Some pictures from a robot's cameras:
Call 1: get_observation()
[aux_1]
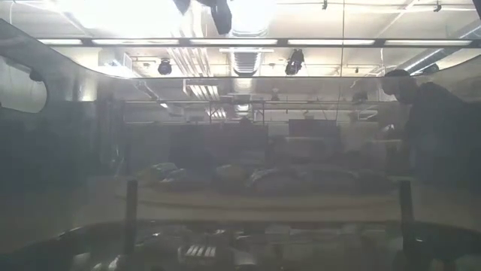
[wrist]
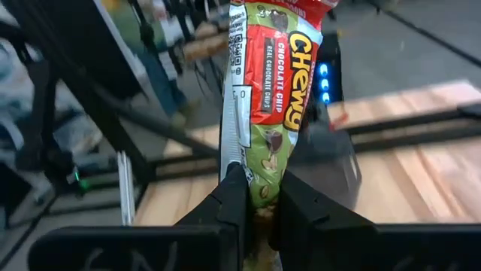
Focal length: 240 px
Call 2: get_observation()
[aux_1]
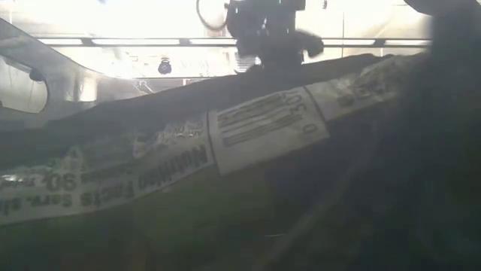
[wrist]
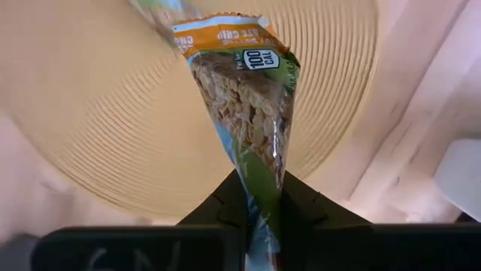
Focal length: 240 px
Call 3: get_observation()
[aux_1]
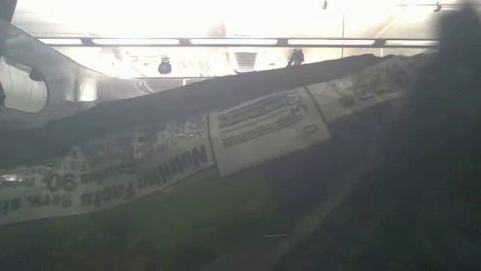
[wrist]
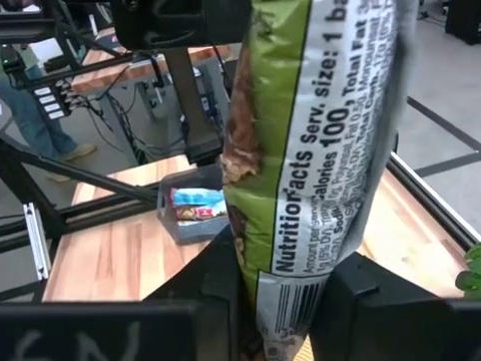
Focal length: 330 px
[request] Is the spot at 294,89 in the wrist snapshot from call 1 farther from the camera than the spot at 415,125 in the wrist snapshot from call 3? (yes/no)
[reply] No.
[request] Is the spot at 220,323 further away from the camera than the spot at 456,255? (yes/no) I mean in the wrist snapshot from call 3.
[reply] No.
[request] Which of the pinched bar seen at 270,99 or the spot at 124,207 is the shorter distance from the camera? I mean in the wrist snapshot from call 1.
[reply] The pinched bar seen at 270,99.
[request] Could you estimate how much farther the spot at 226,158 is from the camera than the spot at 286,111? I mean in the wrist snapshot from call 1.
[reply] 2.2 centimetres.
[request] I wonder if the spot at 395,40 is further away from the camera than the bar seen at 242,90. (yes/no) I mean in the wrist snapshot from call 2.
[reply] Yes.
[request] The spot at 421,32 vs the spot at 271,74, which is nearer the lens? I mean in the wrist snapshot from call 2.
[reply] The spot at 271,74.
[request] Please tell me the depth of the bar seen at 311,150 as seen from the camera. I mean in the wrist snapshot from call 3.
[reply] 5.9 centimetres.
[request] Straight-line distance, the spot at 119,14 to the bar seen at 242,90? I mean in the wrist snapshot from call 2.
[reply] 19.5 centimetres.
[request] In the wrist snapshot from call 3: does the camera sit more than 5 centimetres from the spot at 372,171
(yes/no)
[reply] Yes.
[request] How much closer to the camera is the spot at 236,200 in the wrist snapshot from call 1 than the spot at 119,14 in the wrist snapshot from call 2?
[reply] 14.2 centimetres.
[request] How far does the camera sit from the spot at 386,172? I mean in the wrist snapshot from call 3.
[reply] 67.8 centimetres.
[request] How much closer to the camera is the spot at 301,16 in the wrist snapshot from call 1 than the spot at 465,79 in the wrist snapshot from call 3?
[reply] 241.7 centimetres.
